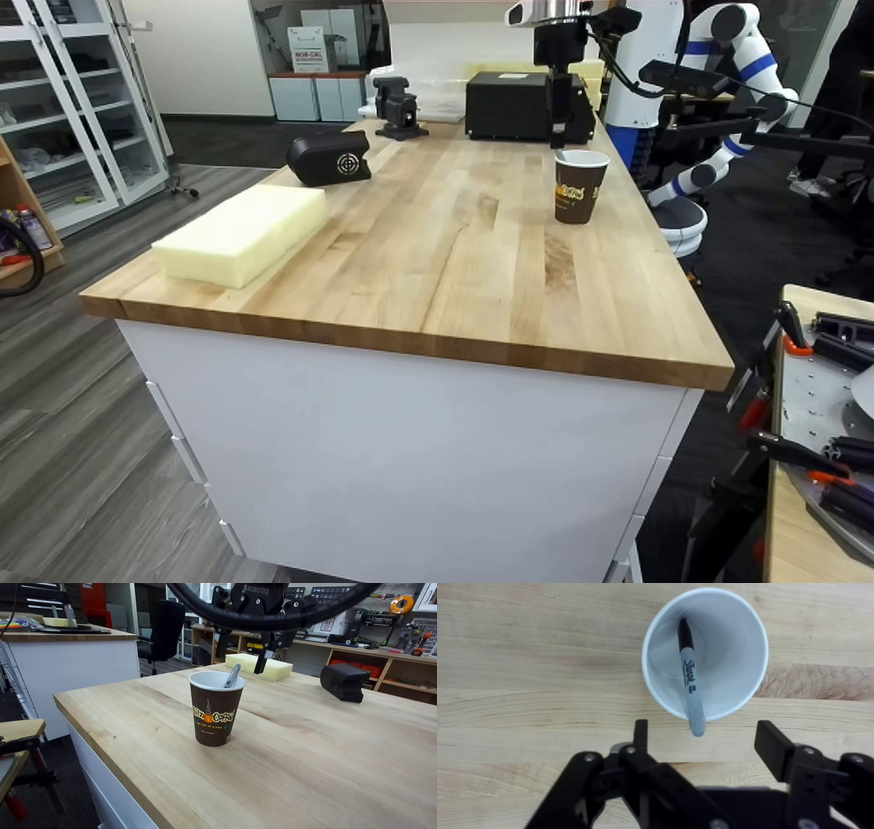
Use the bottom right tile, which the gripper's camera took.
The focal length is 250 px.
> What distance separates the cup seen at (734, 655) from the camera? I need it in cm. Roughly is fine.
It's roughly 21 centimetres from the lens.
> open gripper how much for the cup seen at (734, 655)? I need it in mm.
Best guess: 87 millimetres.
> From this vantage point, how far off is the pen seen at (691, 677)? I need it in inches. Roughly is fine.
I'd say 7 inches.
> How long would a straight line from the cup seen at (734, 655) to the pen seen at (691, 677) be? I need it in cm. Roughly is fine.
Somewhere around 5 centimetres.
